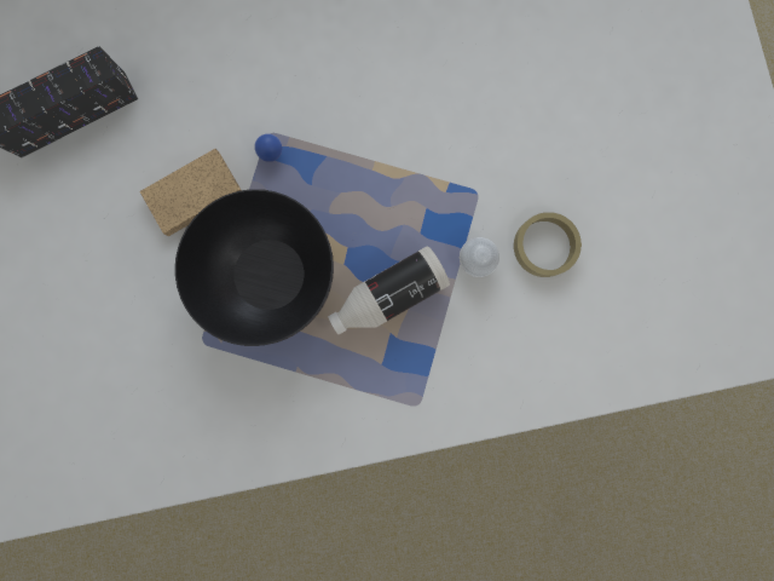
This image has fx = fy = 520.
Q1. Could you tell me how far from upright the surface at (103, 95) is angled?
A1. 0°

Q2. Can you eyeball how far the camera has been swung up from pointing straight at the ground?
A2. 5°

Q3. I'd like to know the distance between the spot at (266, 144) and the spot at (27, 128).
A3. 0.33m

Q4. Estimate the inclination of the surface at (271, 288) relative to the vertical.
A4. 90°

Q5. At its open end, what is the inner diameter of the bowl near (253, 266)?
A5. 0.20m

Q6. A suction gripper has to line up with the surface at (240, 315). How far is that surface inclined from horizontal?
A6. 42°

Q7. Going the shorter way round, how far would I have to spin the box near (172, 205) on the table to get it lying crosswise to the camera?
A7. 31°

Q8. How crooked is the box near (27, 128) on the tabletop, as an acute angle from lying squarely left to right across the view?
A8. 28°

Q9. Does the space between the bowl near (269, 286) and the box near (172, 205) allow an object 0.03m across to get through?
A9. Yes

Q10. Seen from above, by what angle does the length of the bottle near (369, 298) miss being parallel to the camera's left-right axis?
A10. 30°

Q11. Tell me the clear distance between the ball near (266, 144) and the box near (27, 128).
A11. 0.20m

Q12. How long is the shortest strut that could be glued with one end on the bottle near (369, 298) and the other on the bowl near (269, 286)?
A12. 0.02m

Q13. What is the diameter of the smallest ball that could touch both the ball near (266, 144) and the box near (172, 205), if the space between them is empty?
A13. 0.05m

